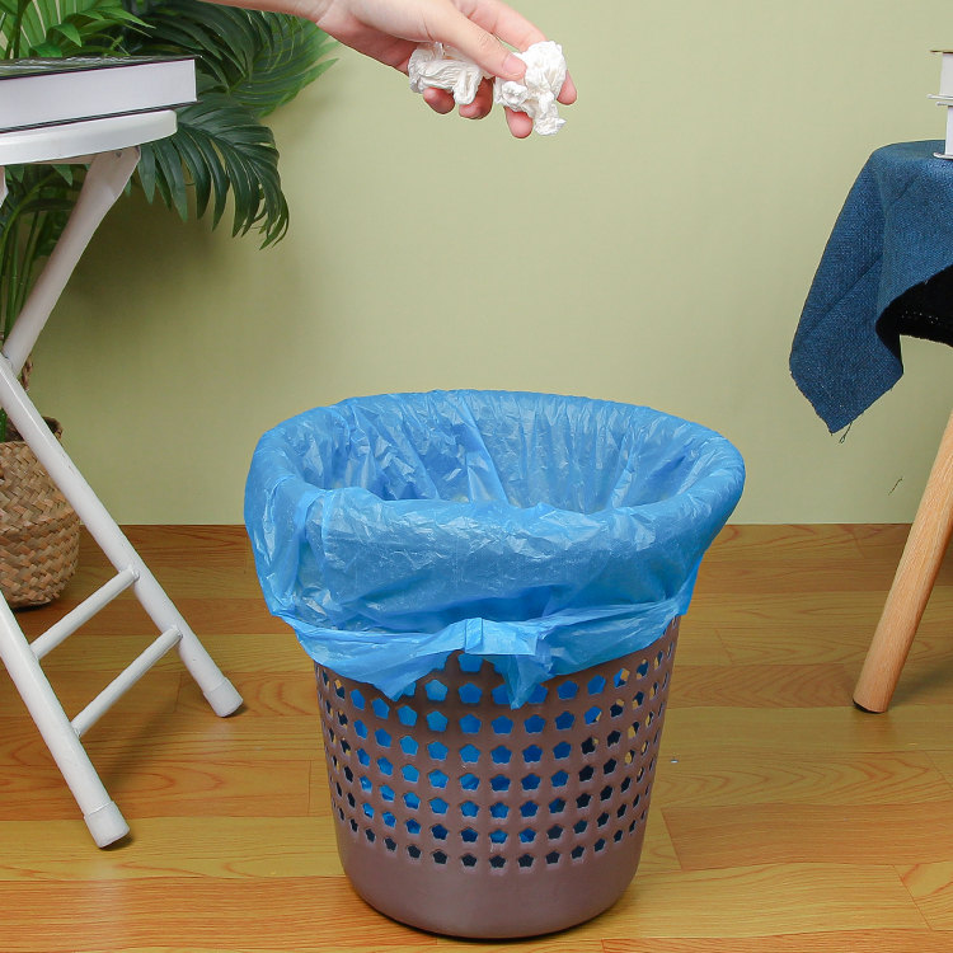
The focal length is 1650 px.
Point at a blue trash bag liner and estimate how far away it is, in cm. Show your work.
Location: (482, 531)
Endpoints: (253, 543), (729, 512)
Size in pixels = sqrt((729 - 253)^2 + (543 - 512)^2) = 477 px
Real size: about 27.3 cm
Depth = focal length * real size / size in pixels = 1650 * 27.3 / 477 = 94.4 cm
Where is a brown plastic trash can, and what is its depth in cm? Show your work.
Location: (496, 792)
Endpoints: (336, 825), (656, 756)
Size in pixels = sqrt((656 - 336)^2 + (825 - 756)^2) = 327 px
Real size: about 19.9 cm
Depth = focal length * real size / size in pixels = 1650 * 19.9 / 327 = 100.4 cm
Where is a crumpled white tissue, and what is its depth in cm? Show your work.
Location: (503, 90)
Endpoints: (408, 64), (558, 92)
Size in pixels = sqrt((558 - 408)^2 + (92 - 64)^2) = 153 px
Real size: about 9.0 cm
Depth = focal length * real size / size in pixels = 1650 * 9.0 / 153 = 97.1 cm
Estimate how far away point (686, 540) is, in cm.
93.6
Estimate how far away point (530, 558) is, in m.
0.903
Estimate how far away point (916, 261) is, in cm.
110.9
